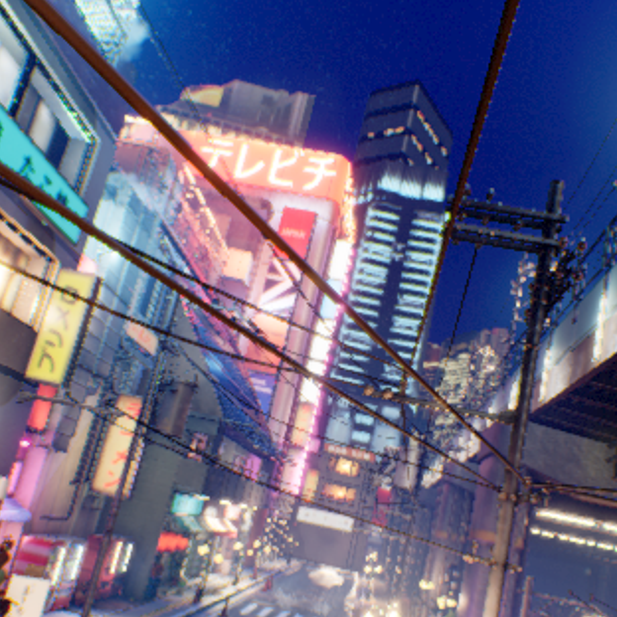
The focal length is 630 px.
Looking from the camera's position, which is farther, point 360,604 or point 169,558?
point 360,604

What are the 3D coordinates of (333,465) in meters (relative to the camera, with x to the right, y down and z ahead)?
(2.93, 18.12, 70.05)

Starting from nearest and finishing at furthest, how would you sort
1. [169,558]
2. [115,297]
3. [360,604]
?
[115,297] < [169,558] < [360,604]

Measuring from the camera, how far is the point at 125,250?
252 cm

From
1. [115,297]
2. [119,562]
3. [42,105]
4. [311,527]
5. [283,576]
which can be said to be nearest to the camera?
[42,105]

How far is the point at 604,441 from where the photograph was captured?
22925mm

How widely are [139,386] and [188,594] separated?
9154mm

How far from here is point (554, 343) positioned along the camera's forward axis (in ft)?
65.9

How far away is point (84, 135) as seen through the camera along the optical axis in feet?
49.7

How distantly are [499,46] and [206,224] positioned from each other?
49.6 metres

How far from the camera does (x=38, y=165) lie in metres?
12.9

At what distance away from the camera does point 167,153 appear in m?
33.1

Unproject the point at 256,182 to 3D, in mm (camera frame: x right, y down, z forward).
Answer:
(-4078, -9797, 53150)

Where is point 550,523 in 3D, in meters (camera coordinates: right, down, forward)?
(14.31, 12.73, 35.33)

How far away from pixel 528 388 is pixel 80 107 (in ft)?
35.8

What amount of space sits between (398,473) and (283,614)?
9.25 metres

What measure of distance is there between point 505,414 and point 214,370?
25378 millimetres

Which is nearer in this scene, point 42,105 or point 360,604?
point 42,105

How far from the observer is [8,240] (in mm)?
13421

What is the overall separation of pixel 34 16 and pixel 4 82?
1.32 m

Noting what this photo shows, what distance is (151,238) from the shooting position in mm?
21947

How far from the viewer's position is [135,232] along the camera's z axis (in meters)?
20.7

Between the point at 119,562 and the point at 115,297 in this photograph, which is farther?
the point at 119,562
